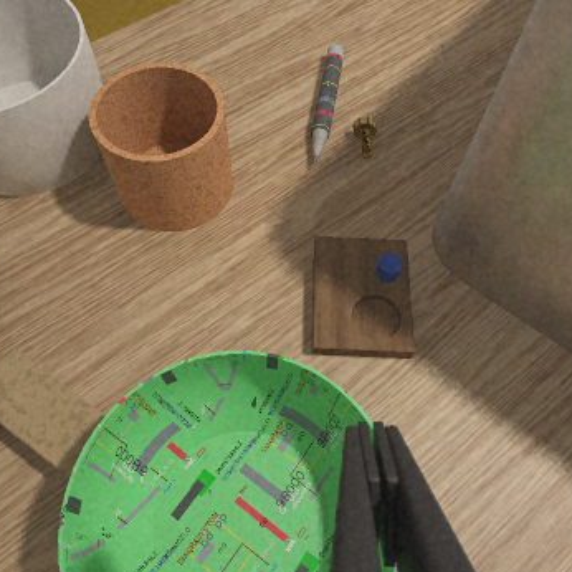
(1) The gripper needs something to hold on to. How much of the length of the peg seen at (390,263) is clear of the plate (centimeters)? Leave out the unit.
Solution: 1
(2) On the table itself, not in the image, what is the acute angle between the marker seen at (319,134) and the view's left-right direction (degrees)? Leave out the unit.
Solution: 80
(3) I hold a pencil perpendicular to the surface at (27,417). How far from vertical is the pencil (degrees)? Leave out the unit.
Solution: 0
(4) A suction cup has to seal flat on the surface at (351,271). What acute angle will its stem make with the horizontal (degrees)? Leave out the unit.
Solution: 90
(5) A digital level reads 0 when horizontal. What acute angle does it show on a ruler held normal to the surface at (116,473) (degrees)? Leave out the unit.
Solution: 27
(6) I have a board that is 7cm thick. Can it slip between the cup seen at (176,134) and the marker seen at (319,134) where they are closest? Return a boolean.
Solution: false
